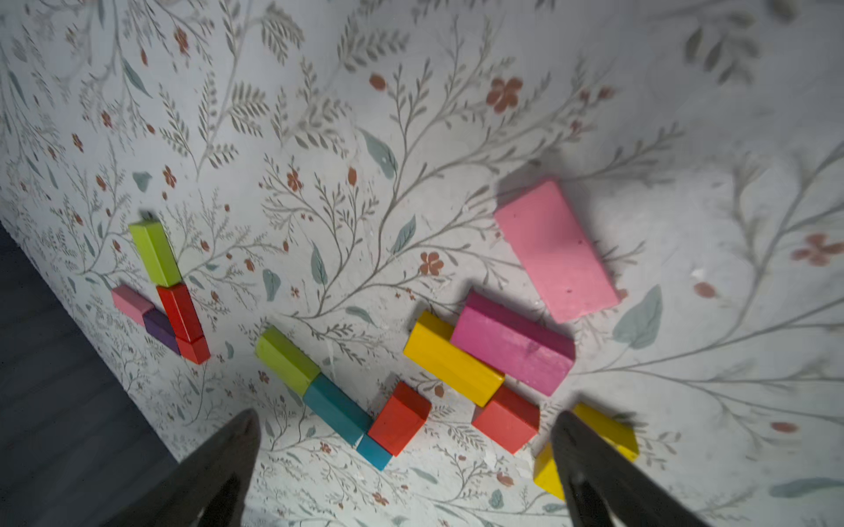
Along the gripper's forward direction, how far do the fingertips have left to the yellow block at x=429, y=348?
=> 8 cm.
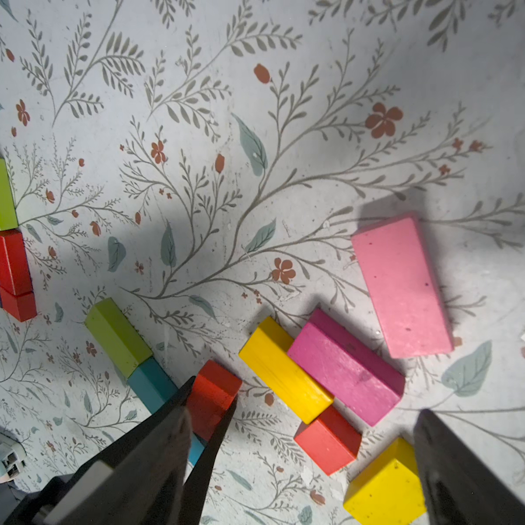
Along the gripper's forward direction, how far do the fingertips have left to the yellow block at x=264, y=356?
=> 7 cm.
